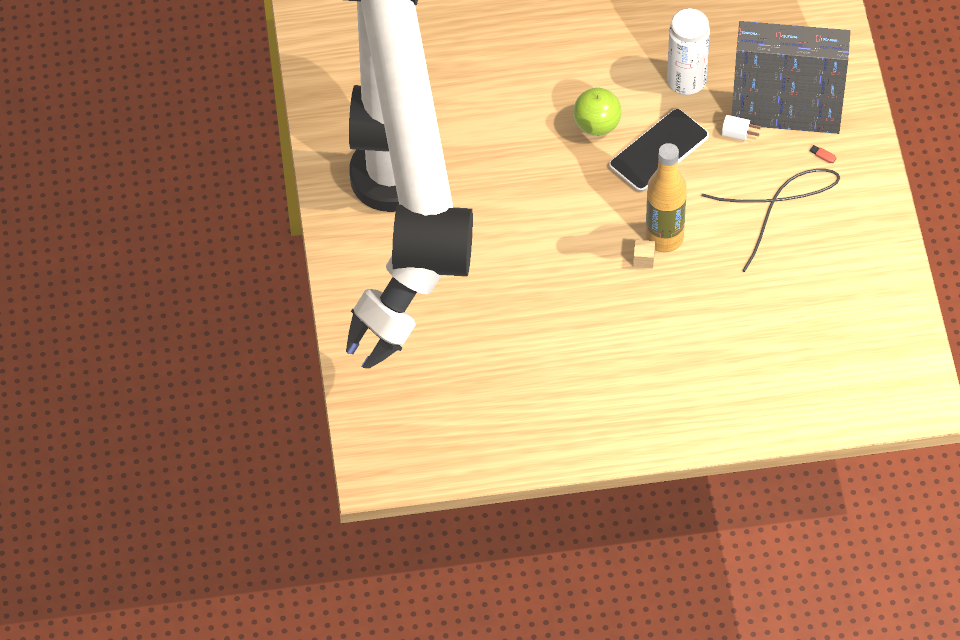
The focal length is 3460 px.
Range to the plug located at (738,128)? A rough figure will do. Say it as you would aloud.
Answer:
Eighteen feet.
What's the length of the vector from the box located at (790,76) to the surface at (382,588)? A rough figure will do. Say it as you would aloud.
Answer:
Four feet.
Which has the larger depth value, the surface at (435,281) or the surface at (382,588)?
Answer:
The surface at (382,588).
